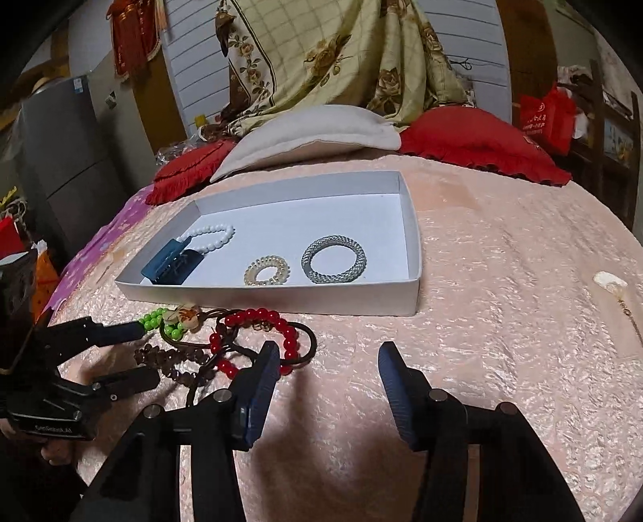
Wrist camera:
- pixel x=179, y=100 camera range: 95.0cm
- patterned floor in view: 0
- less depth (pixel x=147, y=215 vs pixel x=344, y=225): pixel x=344, y=225
